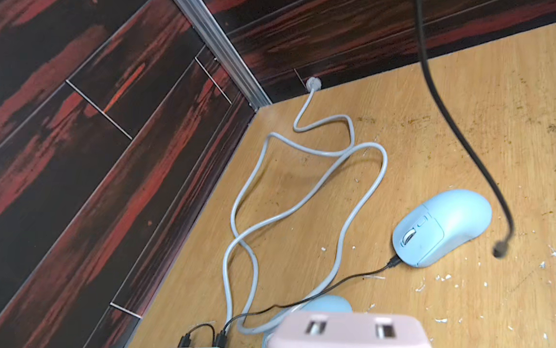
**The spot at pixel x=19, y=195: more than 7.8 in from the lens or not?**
Yes.

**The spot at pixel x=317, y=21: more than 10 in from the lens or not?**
Yes.

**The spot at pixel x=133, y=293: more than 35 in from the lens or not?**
No.

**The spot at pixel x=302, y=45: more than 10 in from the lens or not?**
Yes.

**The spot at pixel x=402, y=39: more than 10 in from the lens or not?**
Yes.

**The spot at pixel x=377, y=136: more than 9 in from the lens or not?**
Yes.

